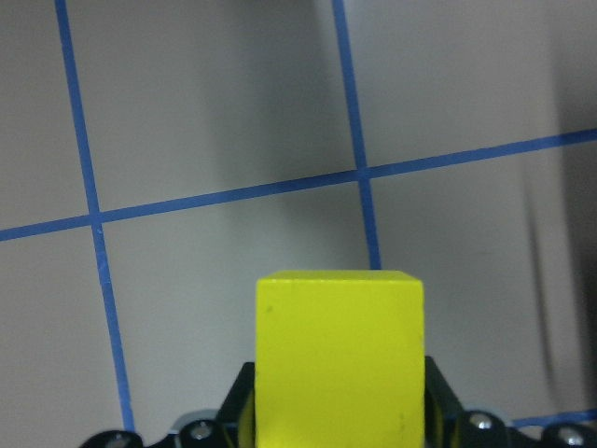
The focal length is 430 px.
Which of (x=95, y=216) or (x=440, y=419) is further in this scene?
(x=95, y=216)

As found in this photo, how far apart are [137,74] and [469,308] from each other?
0.357 meters

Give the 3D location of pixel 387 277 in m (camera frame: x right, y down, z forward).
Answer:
(0.030, 0.018, 0.152)

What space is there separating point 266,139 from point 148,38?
137 mm

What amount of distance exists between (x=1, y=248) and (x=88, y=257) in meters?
0.080

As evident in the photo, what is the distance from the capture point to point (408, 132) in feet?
1.232

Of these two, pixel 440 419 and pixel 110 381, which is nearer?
pixel 440 419

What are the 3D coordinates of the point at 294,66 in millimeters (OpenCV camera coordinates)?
(-6, -139, 377)

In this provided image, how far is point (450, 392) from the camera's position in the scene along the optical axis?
0.419 feet

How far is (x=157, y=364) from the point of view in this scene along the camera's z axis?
0.387 meters

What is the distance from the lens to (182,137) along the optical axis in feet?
1.251

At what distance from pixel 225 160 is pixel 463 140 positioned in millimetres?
208

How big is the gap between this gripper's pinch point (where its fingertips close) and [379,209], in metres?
0.236

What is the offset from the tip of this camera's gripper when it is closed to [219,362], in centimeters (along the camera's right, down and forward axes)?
(-8.5, 6.4, 22.5)

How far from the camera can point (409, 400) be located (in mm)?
136

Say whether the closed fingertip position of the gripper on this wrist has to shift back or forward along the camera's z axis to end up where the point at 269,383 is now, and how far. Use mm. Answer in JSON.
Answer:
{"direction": "back", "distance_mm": 22}

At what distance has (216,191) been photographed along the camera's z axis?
0.382 metres

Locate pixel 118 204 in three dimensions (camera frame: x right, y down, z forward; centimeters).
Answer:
(-16.2, -1.9, 38.4)

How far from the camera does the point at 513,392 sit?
37.8 centimetres

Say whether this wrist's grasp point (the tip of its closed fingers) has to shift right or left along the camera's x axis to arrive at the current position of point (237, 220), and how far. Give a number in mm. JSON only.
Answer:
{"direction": "left", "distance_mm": 69}

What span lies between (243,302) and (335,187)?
0.130m

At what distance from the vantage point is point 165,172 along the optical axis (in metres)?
0.382

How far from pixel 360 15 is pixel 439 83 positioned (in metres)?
0.091

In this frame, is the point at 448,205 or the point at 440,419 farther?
the point at 448,205

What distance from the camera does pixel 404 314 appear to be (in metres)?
0.139
